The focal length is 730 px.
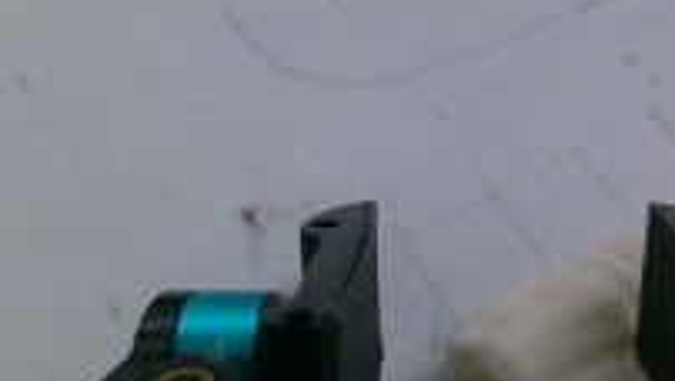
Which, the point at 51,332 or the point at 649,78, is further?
the point at 649,78

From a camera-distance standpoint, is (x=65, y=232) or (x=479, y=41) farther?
(x=479, y=41)

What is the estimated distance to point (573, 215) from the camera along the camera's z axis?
12.9 centimetres

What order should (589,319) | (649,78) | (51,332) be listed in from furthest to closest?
1. (649,78)
2. (51,332)
3. (589,319)

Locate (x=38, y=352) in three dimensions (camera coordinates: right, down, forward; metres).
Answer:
(-0.047, 0.026, 0.121)

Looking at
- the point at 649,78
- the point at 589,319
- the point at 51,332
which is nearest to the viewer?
the point at 589,319

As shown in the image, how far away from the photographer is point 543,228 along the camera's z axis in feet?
0.419

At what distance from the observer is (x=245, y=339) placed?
80 mm

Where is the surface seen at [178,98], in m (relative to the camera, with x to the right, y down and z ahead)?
(-0.031, -0.018, 0.151)

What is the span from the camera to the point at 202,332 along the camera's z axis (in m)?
0.081

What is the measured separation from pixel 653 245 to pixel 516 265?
0.035m

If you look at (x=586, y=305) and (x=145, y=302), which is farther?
(x=145, y=302)

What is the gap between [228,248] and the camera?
13.0 cm

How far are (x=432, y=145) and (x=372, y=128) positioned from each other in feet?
0.040

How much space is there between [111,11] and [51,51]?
0.016 m

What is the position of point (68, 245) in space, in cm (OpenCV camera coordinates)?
(-4.6, 1.0, 13.3)

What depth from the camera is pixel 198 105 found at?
150mm

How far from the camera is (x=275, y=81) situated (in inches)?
6.00

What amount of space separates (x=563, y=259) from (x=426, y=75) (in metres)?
0.050

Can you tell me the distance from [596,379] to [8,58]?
0.132 meters

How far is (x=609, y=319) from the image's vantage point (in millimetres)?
96

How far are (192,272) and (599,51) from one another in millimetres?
96

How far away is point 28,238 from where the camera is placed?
0.440ft
